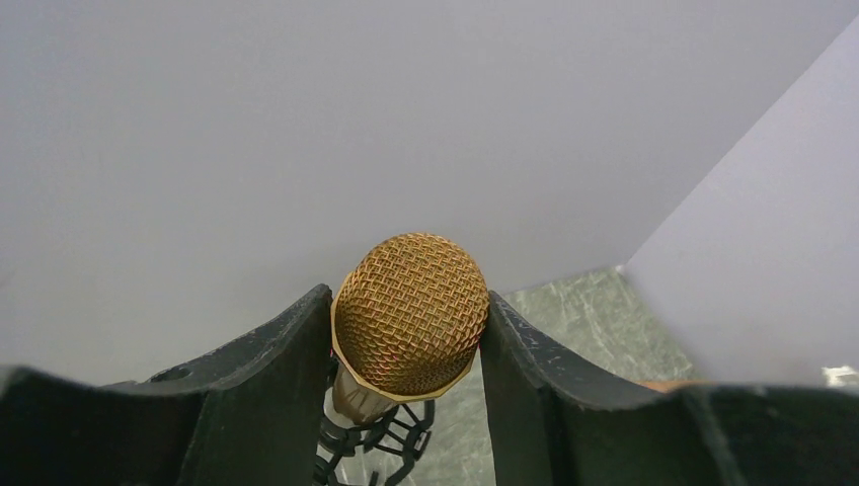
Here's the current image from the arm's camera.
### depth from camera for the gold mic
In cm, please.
12.3 cm

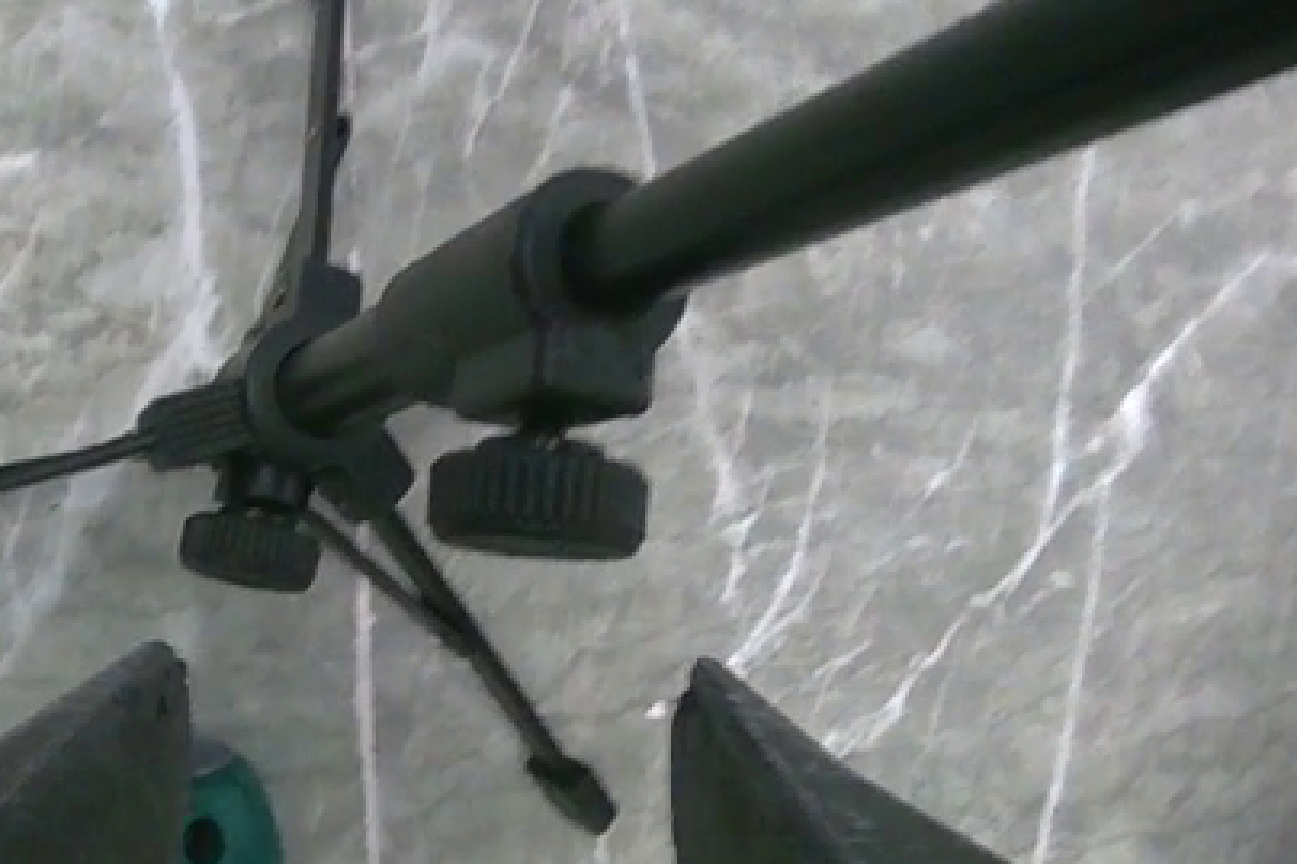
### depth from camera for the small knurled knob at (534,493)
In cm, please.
13.4 cm

